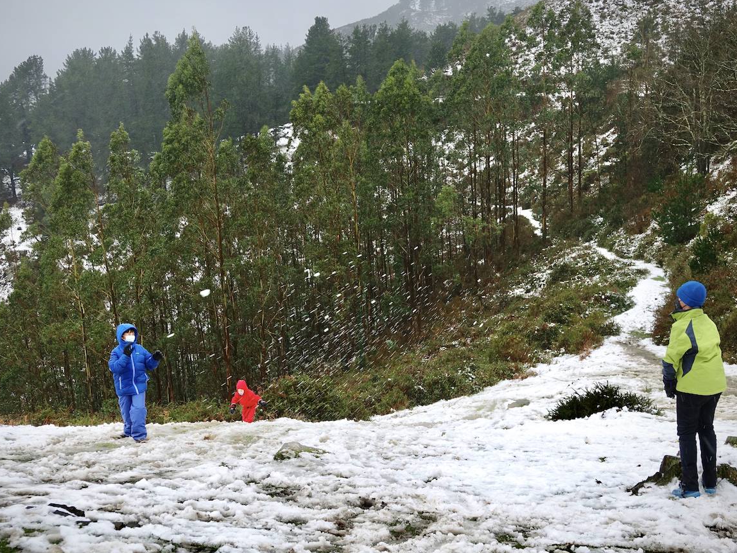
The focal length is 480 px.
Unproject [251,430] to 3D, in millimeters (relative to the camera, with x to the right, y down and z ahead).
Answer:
(-1856, 2423, 7577)

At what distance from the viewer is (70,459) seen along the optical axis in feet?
17.7

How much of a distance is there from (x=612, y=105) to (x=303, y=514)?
152 feet

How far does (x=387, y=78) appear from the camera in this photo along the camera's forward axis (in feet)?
84.9

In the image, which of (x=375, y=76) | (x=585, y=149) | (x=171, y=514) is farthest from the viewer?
(x=375, y=76)

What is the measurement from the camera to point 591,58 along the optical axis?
1519 inches

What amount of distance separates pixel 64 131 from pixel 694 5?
8790 centimetres

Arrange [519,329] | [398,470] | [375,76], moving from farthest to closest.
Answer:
1. [375,76]
2. [519,329]
3. [398,470]

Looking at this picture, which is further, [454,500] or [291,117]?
[291,117]

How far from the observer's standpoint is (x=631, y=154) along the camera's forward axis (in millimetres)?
33452

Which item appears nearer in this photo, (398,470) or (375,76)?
(398,470)

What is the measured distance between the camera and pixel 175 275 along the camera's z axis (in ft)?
85.8

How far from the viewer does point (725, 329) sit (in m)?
12.7

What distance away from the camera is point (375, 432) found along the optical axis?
8.24m

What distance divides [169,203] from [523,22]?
72604mm

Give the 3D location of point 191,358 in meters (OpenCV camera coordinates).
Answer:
(-13.47, 6.24, 36.23)

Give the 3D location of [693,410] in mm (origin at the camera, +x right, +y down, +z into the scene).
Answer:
(3011, 1240, 4624)

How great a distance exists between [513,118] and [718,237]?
44.9 feet

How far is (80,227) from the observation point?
22513 mm

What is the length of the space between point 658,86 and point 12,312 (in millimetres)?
45374

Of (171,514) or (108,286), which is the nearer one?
(171,514)

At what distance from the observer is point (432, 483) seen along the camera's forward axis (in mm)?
5487

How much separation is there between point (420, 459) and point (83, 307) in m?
21.7
